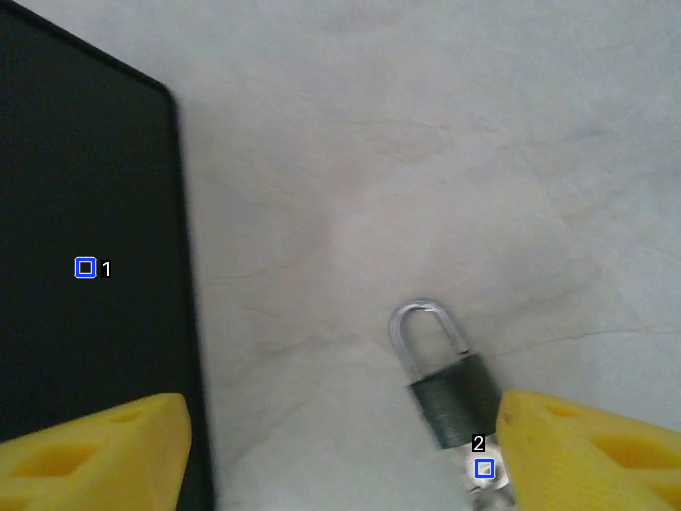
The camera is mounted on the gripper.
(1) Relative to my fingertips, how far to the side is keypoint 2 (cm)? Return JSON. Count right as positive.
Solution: {"right_cm": 5.9}
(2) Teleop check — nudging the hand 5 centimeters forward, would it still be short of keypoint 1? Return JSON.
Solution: {"estimate": true}
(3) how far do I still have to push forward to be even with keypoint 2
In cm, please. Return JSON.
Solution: {"estimate_cm": 4.6}
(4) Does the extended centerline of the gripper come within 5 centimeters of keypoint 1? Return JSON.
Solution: {"estimate": false}
